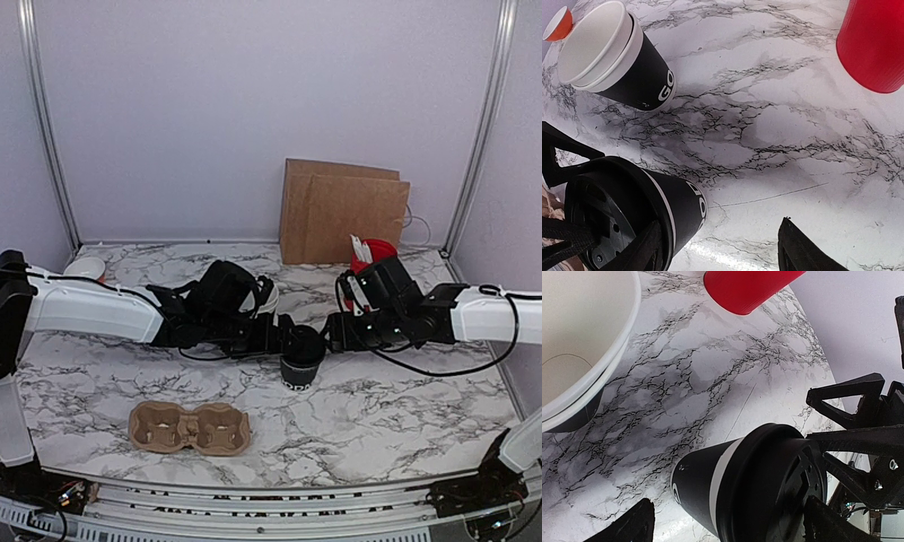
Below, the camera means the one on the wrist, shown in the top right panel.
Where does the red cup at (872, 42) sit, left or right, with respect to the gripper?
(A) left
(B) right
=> (B)
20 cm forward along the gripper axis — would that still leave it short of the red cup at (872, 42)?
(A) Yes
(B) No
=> (B)
